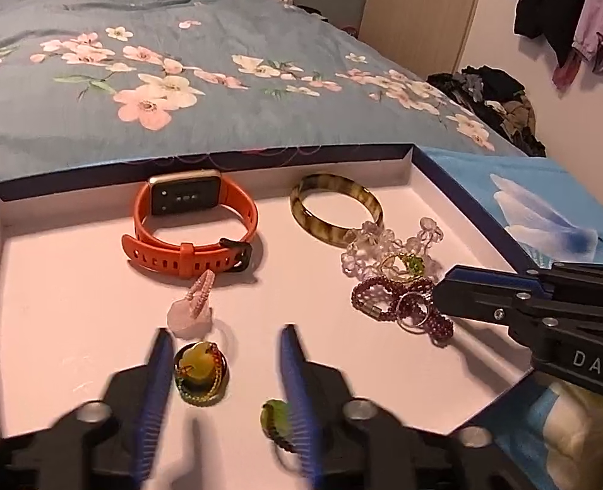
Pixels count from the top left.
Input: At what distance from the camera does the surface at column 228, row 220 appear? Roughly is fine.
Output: 0.22 m
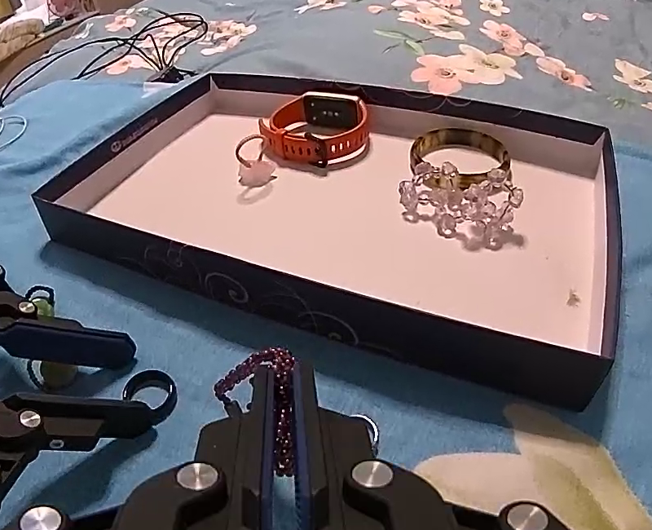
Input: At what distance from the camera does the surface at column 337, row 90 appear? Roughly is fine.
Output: 0.34 m
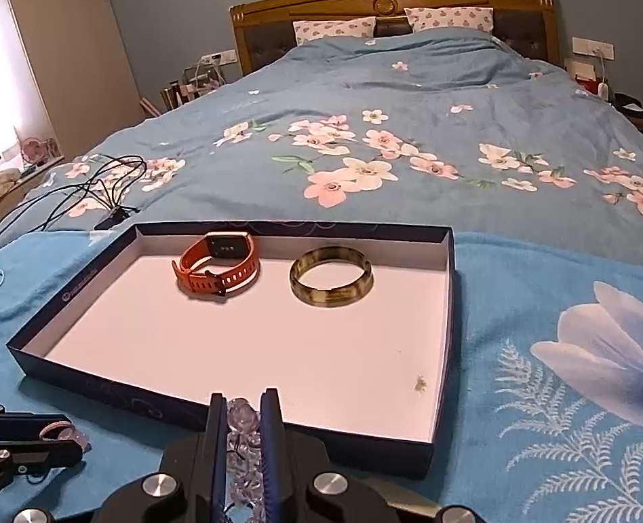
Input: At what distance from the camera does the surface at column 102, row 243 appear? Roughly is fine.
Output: 0.41 m
